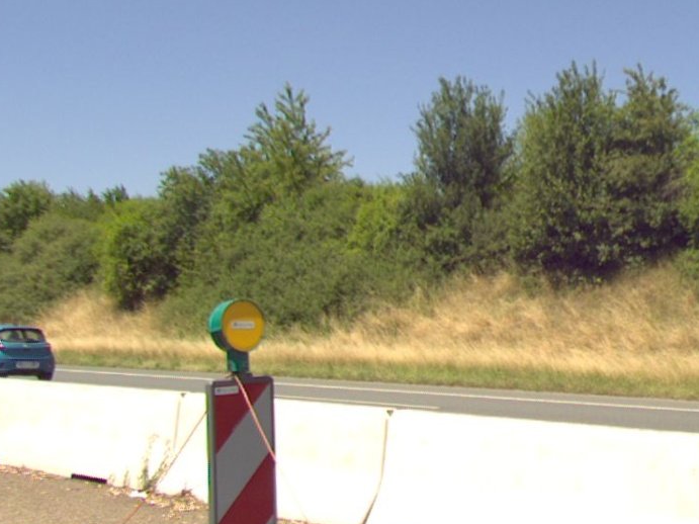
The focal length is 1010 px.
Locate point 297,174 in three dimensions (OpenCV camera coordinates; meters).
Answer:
(-2.20, -3.94, 48.04)

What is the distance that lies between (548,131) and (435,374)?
34.5 ft

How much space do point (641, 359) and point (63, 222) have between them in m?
45.1

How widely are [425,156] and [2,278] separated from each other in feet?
105

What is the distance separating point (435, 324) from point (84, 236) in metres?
30.9

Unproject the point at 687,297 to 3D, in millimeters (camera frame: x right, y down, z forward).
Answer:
(10491, 1050, 30148)

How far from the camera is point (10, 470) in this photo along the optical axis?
10101mm

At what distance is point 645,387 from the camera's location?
23873 millimetres

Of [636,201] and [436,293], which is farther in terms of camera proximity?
[436,293]

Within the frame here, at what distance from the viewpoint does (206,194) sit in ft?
173

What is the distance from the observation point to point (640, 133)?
33728 mm

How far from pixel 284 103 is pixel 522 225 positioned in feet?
56.9

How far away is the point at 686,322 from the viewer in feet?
96.0

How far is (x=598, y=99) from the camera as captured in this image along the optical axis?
3551cm

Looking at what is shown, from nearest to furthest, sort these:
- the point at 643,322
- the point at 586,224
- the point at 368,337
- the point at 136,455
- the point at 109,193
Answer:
the point at 136,455
the point at 643,322
the point at 586,224
the point at 368,337
the point at 109,193

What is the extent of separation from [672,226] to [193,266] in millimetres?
23318

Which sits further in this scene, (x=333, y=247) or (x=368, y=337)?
(x=333, y=247)

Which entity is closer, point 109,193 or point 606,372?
point 606,372

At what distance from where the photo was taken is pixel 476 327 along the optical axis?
3479 cm

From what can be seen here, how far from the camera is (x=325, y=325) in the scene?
129 ft

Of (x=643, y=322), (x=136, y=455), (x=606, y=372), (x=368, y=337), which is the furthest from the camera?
(x=368, y=337)

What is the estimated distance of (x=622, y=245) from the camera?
3408cm

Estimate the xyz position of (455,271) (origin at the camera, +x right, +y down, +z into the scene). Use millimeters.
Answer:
(4238, 367, 39750)
